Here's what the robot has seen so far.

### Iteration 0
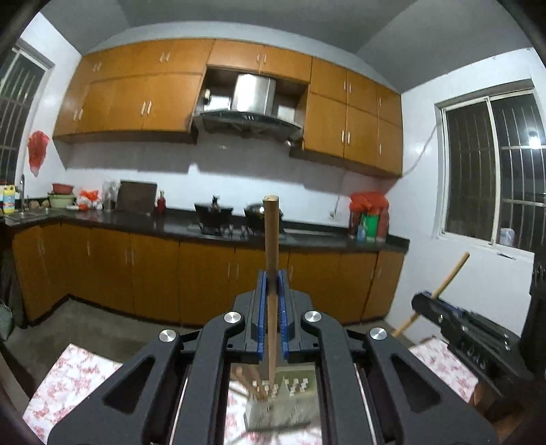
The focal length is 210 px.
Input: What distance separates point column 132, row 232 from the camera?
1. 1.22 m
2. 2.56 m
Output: 1
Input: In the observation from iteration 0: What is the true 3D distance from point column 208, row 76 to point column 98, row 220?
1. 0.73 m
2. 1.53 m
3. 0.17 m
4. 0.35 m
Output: 2

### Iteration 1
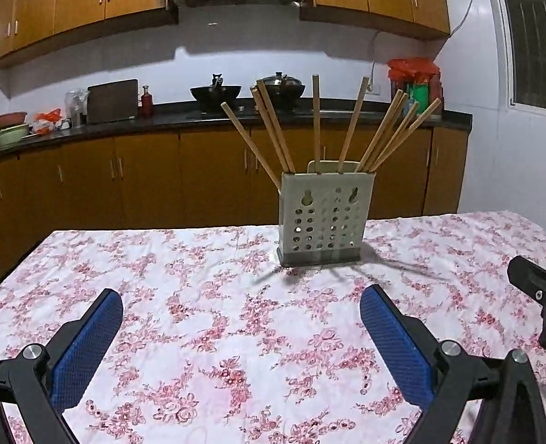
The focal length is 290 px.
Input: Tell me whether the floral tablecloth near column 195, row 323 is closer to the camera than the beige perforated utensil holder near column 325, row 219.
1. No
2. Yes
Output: 2

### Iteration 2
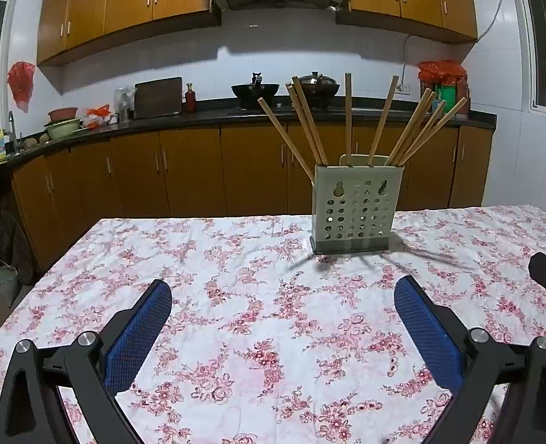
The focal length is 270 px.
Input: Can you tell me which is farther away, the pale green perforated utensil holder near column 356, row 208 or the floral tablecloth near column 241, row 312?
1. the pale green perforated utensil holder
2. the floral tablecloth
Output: 1
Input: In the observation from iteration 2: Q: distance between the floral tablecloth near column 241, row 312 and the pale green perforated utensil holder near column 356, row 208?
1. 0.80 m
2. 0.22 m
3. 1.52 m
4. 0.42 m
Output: 2
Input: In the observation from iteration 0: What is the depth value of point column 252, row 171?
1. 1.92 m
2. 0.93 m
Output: 1
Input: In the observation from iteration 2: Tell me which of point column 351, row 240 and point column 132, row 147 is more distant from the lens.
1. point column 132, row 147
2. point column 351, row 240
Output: 1
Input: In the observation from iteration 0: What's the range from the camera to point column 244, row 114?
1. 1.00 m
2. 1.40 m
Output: 2
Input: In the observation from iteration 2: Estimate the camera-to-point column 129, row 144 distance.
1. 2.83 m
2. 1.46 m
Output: 2
